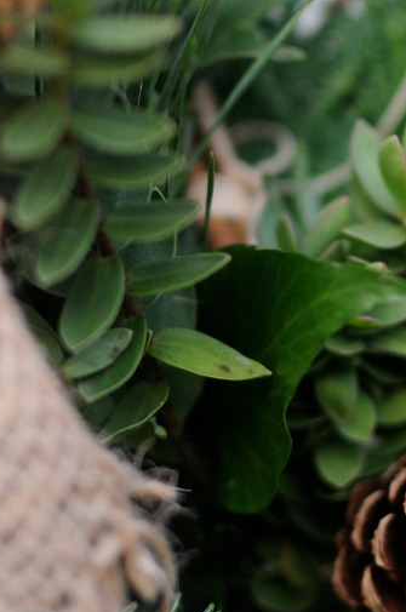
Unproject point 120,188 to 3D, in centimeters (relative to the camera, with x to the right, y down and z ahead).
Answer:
(-2, -3, 22)

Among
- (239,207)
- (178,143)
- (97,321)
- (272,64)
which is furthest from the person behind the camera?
(272,64)

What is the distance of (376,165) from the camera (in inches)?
11.8

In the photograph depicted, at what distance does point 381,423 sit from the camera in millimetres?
304

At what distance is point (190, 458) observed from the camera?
291 mm

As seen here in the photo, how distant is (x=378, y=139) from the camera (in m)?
0.31

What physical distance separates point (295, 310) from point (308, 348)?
0.01m

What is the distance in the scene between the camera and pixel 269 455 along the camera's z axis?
259 mm

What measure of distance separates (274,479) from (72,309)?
2.9 inches

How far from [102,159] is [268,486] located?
102 millimetres

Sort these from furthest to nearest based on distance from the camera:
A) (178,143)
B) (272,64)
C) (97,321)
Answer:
(272,64)
(178,143)
(97,321)

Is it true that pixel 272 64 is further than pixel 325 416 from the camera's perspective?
Yes

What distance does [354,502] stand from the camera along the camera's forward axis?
29 cm

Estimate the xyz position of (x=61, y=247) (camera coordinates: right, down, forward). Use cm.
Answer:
(-3, -1, 21)

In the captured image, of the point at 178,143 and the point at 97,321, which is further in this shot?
the point at 178,143

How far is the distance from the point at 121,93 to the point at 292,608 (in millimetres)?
170

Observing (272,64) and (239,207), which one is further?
(272,64)

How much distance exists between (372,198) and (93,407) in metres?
0.11

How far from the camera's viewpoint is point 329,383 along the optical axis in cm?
29

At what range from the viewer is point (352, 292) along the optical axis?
0.24 meters

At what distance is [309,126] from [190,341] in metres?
0.18

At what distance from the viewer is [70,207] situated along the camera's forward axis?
21 centimetres

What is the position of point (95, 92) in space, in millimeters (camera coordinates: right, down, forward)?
(-22, -44, 207)
